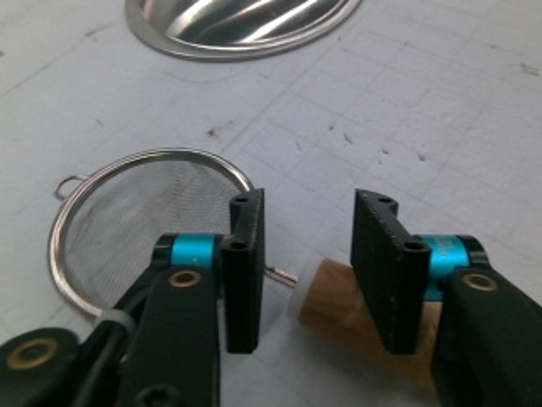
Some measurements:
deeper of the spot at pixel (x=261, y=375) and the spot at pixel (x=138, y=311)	The spot at pixel (x=261, y=375).
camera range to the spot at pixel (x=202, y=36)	19.6 cm.
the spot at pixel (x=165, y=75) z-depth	18.8 cm.
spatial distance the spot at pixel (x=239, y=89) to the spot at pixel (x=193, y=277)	12.7 cm.
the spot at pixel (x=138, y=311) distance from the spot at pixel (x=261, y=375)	5.4 cm.
